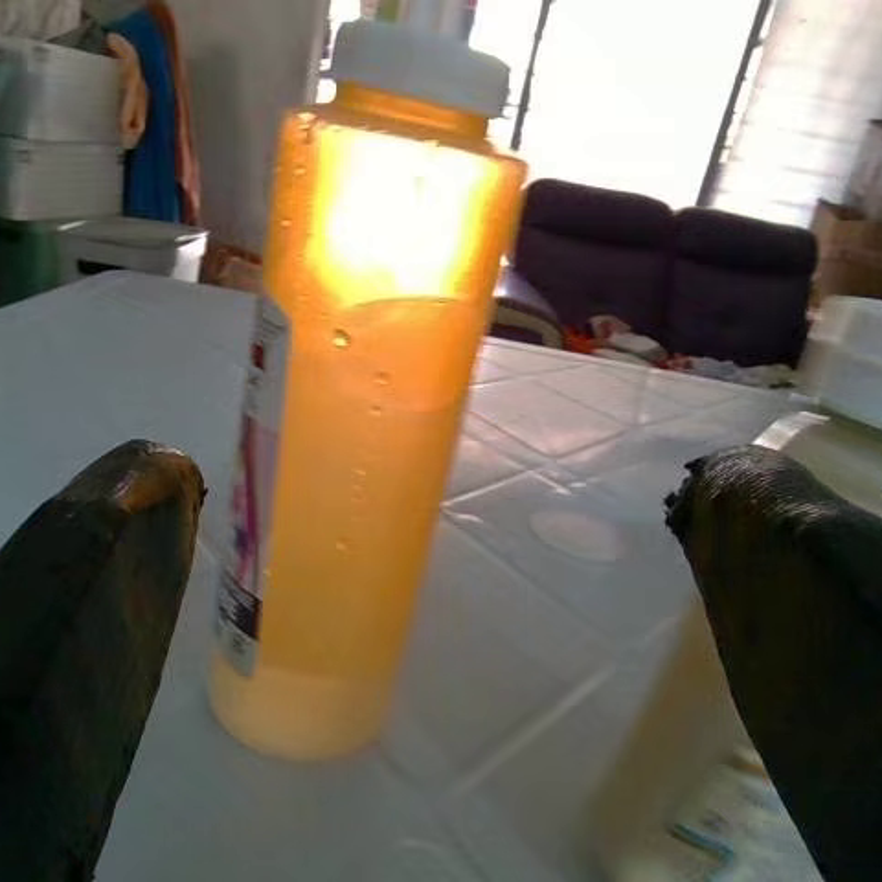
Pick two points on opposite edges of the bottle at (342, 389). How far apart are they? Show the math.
True span ≈ 5.0 cm
Edge pixels: (249, 374), (463, 410)
Span in pixels = sqrt((463 - 249)^2 + (410 - 374)^2) = 217 px
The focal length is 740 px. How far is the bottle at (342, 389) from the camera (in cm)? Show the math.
Depth = focal length * true span / span in pixels = 740 * 5.0 / 217 = 17.1 cm
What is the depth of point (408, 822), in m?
0.179
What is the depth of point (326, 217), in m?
0.150
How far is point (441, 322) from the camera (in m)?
0.159
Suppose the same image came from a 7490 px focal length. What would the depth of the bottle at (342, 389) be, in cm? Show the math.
Depth = focal length * true span / span in pixels = 7490 * 5.0 / 217 = 172.6 cm
